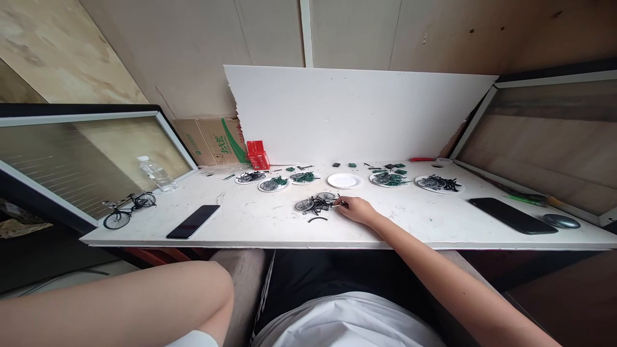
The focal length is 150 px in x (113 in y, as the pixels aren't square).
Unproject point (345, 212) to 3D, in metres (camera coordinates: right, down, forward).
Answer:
(0.111, 0.147, 0.439)

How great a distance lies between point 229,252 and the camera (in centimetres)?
45.5

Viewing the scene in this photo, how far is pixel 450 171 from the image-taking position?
713 millimetres

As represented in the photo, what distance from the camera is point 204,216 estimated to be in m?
0.526

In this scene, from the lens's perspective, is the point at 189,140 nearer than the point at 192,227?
No

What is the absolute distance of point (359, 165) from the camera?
0.836 m

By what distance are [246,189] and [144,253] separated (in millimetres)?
546

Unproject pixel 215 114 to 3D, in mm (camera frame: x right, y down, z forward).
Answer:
(-454, -389, 749)

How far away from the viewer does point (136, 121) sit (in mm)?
703

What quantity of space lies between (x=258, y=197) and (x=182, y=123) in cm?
71.5

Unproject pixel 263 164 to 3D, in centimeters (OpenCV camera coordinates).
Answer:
(-24.8, -7.0, 85.0)

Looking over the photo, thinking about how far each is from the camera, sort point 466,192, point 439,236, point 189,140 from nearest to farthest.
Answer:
point 439,236
point 466,192
point 189,140

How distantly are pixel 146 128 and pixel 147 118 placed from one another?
6.0cm

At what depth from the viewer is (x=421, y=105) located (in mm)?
648

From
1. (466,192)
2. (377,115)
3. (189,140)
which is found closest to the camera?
(466,192)

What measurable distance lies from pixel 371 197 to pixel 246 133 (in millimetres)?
723

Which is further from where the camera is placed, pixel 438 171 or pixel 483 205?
pixel 438 171

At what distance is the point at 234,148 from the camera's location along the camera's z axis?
33.67 inches

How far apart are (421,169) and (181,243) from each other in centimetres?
102.3

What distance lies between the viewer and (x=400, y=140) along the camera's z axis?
2.552ft

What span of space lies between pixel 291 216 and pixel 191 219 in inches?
13.37

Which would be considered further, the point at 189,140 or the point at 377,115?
the point at 189,140

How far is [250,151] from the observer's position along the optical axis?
2.678 feet
